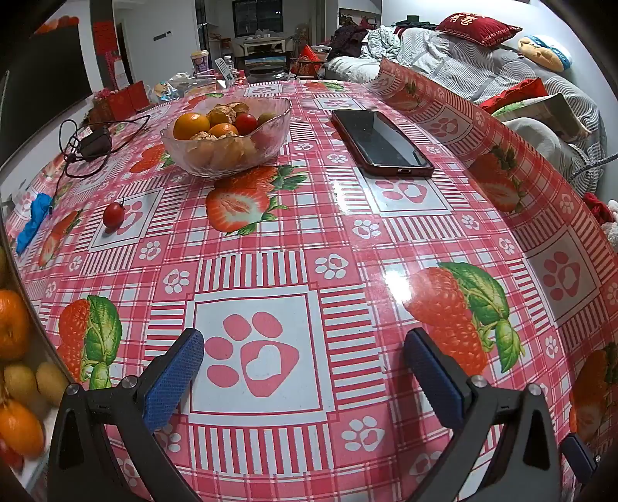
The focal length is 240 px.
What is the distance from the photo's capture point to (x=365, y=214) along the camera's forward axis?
0.163 meters

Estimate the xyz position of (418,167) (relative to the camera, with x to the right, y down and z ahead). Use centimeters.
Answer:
(10.6, -8.9, 18.8)

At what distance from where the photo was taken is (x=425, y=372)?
0.268 feet

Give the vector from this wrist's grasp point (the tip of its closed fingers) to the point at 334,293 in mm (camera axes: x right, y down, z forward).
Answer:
(17, -19, -4)

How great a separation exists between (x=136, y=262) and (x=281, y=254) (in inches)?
4.20

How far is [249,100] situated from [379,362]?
26.9 cm

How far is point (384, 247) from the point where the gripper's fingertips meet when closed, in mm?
71

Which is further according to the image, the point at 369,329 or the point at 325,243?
the point at 325,243

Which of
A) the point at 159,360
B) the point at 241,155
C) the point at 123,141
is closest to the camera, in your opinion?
the point at 159,360

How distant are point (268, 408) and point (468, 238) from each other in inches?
6.92

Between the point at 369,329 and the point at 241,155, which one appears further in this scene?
the point at 241,155

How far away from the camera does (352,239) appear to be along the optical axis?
0.489 feet

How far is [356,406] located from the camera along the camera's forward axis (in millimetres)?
93

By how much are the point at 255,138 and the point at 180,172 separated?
96 mm

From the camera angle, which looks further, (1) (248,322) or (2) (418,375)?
(1) (248,322)

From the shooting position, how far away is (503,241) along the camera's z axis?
14.8 cm

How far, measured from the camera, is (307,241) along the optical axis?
0.148 metres

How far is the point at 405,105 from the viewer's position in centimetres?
30.5

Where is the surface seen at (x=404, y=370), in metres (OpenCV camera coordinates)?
(0.050, 0.053, 0.101)

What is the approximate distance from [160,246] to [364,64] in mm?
1956

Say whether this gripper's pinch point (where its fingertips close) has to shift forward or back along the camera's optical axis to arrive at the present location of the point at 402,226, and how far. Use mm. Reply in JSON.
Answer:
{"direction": "forward", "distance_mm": 26}

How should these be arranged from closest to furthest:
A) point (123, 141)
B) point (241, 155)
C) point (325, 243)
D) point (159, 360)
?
point (159, 360)
point (325, 243)
point (241, 155)
point (123, 141)

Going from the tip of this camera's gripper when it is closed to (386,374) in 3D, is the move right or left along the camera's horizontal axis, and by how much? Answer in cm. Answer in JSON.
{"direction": "right", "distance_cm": 4.1}

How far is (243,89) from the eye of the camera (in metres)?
0.391

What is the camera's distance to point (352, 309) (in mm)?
121

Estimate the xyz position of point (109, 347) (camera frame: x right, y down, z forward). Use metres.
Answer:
(-0.119, 0.052, 0.103)

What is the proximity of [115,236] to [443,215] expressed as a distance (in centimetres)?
27.4
